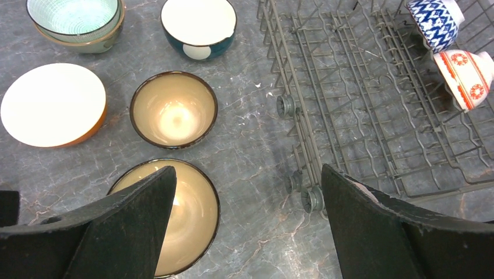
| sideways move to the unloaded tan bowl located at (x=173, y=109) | Left by 4in |
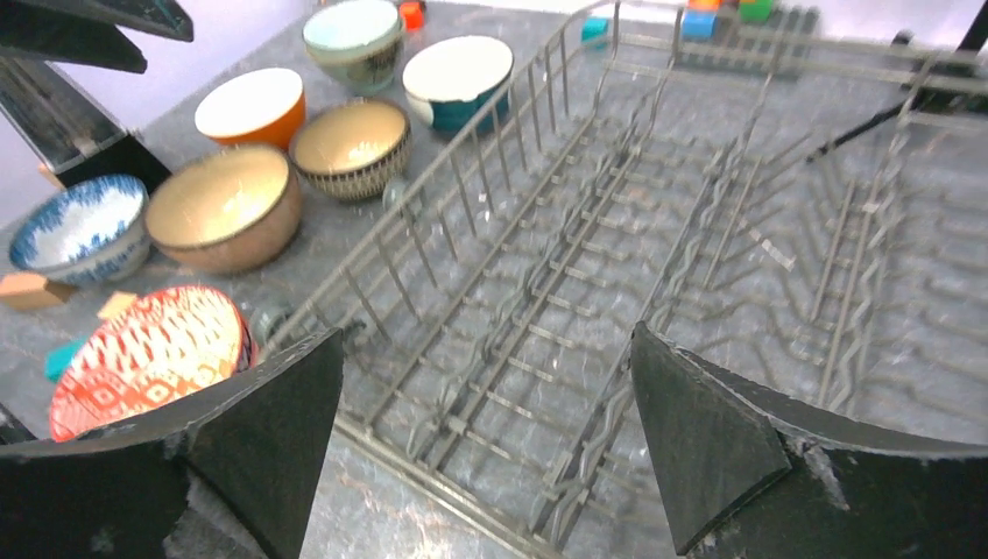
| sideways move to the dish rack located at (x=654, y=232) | Right by 5in |
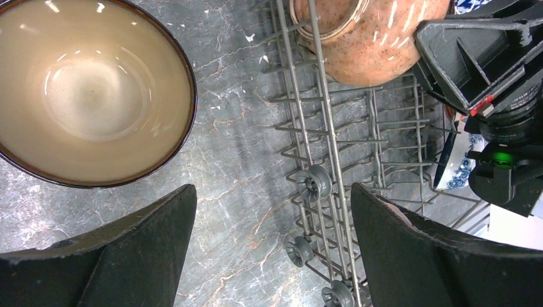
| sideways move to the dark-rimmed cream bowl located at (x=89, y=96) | Left by 5in |
